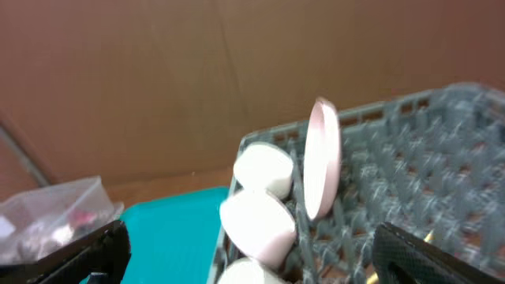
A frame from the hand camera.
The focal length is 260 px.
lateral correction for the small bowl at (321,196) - Right.
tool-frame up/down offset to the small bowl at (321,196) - 5.3 inches down.
